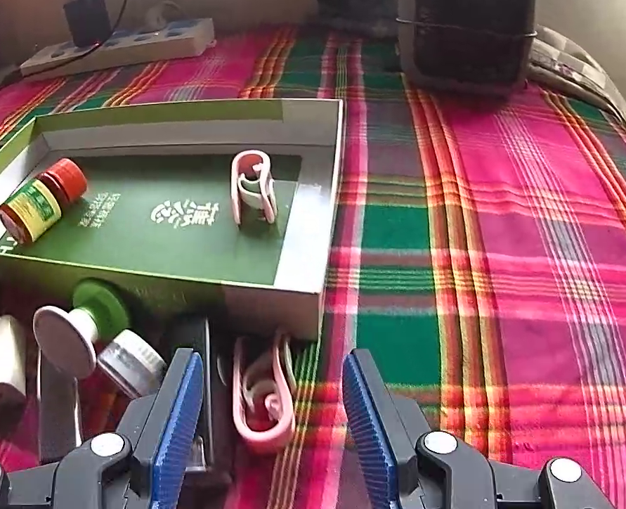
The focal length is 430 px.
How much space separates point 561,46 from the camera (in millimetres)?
391

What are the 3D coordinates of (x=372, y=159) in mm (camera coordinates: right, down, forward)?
(40, -62, 279)

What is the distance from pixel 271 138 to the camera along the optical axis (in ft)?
0.92

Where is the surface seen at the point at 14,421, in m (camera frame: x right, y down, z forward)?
(-0.134, 0.077, 0.152)

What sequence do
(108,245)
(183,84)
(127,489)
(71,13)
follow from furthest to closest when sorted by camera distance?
(71,13)
(183,84)
(108,245)
(127,489)

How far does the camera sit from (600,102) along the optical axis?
13.91 inches

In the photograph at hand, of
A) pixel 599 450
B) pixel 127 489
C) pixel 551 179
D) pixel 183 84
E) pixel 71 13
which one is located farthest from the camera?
pixel 71 13

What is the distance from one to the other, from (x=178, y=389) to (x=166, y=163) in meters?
0.22

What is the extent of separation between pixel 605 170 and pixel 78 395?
1.217 feet

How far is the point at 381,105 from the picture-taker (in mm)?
334

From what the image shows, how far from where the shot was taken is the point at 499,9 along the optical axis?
28.4cm

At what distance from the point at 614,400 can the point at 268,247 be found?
0.19 meters

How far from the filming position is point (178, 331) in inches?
6.32

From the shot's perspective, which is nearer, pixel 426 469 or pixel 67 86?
pixel 426 469

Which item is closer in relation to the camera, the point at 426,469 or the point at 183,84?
the point at 426,469

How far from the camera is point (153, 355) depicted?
0.506 ft

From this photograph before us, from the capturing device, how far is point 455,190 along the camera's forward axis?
251 mm

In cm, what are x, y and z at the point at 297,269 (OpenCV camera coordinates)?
(-0.8, 0.7, 21.1)

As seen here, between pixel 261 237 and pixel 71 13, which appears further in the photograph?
pixel 71 13

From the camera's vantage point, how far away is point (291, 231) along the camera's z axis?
229 mm

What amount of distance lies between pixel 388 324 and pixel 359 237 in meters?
0.06

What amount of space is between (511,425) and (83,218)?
0.845 feet

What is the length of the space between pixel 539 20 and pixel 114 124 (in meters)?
0.51
